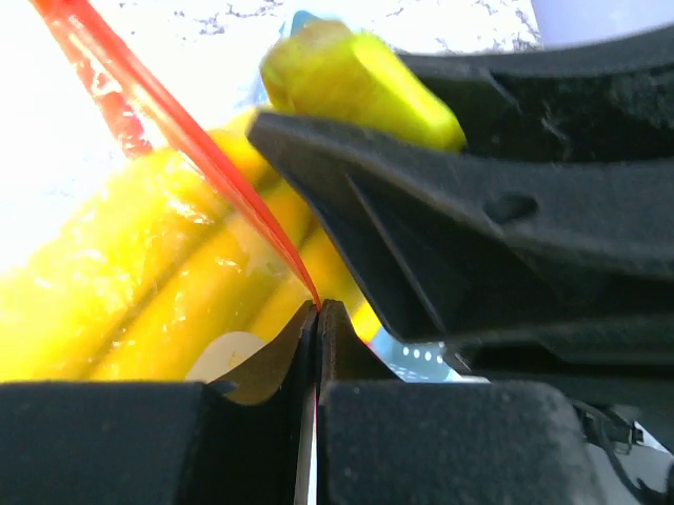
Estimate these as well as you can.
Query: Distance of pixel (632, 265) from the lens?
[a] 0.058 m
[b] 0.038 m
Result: a
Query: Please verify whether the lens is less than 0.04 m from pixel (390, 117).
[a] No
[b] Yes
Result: a
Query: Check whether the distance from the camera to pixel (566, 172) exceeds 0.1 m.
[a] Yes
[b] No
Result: b
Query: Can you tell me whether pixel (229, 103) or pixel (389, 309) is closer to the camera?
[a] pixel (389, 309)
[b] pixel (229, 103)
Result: a
